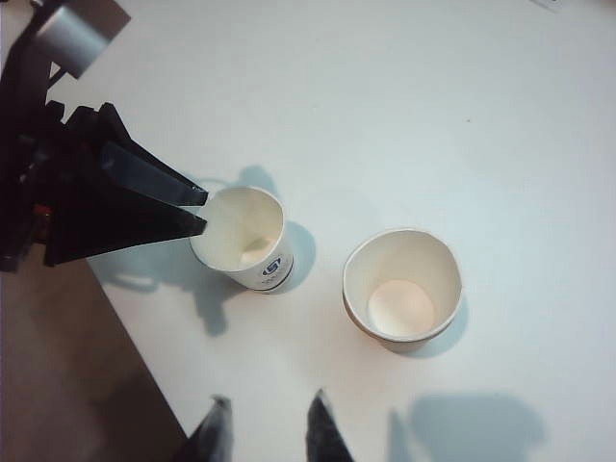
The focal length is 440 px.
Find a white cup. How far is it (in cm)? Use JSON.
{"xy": [243, 244], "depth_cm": 40.4}
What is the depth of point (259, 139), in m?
0.472
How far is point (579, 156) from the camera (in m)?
0.396
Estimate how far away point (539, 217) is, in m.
0.379
